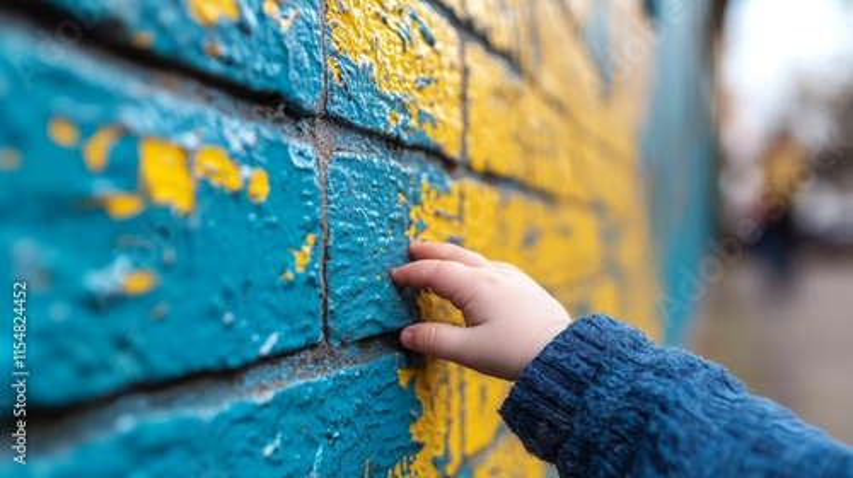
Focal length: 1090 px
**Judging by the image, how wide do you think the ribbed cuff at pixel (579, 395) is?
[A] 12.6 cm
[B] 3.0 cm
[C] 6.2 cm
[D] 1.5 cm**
[C] 6.2 cm

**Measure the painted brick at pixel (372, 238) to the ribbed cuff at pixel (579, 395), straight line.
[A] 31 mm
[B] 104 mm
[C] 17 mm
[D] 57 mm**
[B] 104 mm

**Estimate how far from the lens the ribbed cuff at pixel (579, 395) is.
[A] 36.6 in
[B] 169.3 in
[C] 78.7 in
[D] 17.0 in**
[D] 17.0 in

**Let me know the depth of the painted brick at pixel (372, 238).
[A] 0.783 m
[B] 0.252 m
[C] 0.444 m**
[C] 0.444 m

